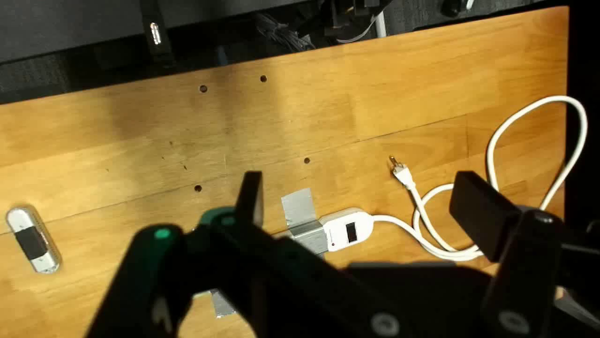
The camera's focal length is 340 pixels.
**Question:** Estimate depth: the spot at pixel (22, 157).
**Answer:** 39.7 centimetres

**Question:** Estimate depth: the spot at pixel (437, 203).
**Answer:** 55.5 centimetres

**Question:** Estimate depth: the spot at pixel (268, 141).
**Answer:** 47.0 centimetres

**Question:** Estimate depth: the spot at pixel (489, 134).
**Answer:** 55.8 centimetres

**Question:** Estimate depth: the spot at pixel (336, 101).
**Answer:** 48.5 centimetres

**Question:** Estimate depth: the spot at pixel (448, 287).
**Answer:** 9.3 centimetres

